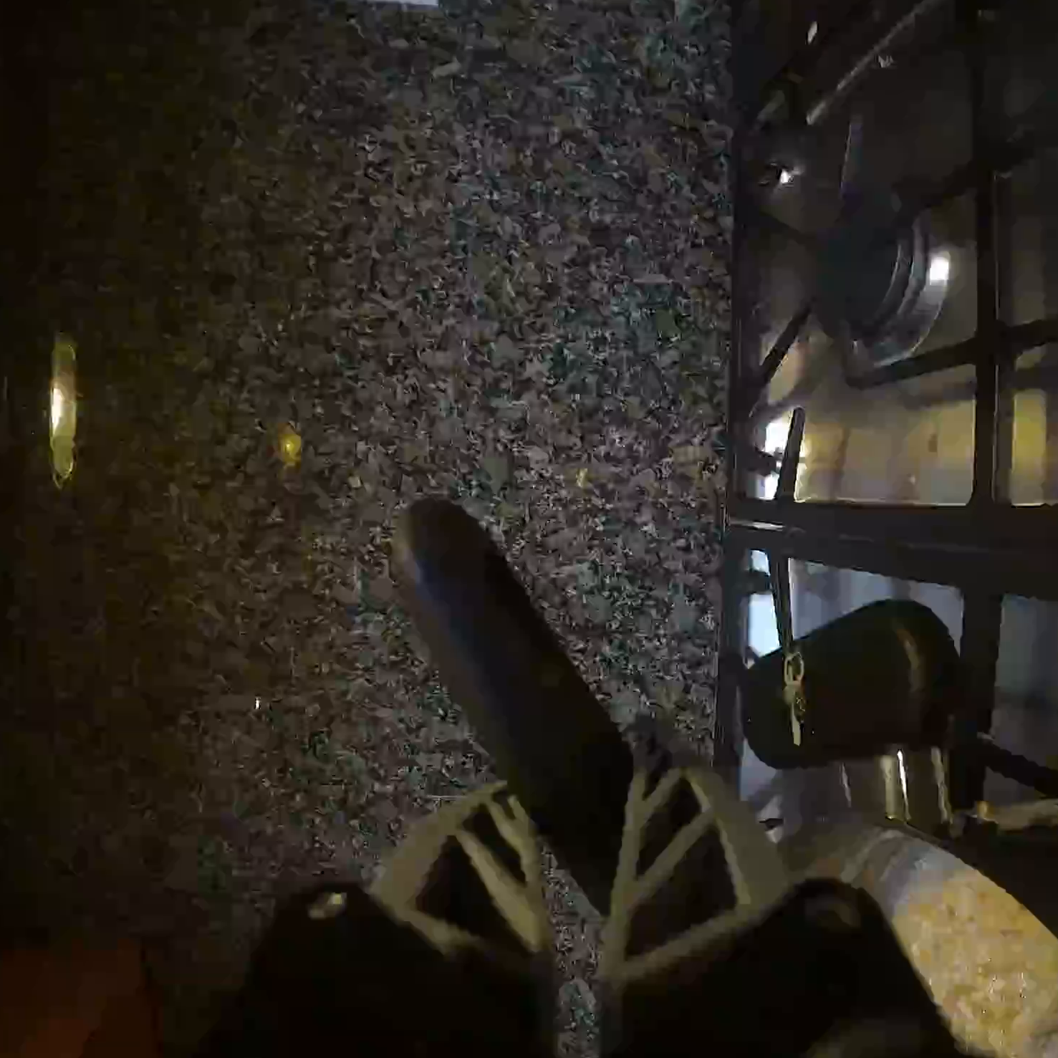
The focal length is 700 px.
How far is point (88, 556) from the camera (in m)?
0.455
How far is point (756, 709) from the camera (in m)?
0.208
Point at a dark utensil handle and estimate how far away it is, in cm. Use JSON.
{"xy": [552, 738], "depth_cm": 10.7}
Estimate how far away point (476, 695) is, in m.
0.109
